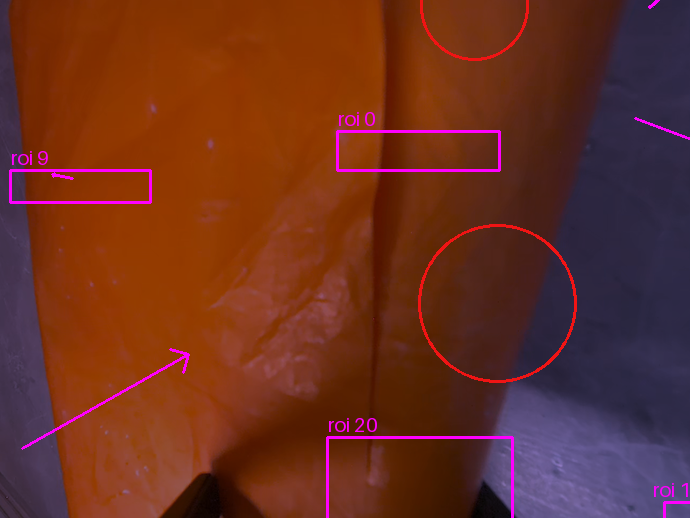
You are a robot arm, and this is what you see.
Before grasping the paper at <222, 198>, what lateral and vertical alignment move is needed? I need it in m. 0.021 m to the left and 0.070 m up.
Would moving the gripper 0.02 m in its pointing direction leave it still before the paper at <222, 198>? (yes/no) No.
